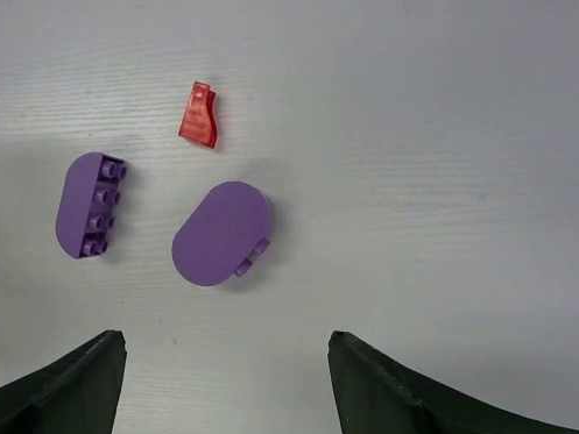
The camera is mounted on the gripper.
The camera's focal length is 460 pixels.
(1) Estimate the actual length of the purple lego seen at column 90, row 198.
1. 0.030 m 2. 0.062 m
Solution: 2
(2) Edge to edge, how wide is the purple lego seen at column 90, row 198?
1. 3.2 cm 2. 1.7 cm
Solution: 1
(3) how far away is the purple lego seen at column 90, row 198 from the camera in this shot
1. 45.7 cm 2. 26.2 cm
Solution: 2
